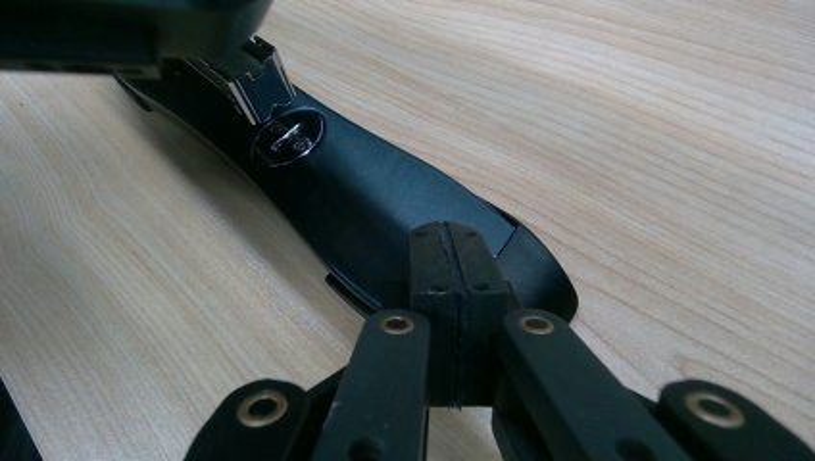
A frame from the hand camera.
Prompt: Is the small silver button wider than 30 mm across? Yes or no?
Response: no

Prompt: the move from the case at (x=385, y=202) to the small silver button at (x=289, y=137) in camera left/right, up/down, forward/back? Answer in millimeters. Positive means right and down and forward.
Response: -34, -24, +15

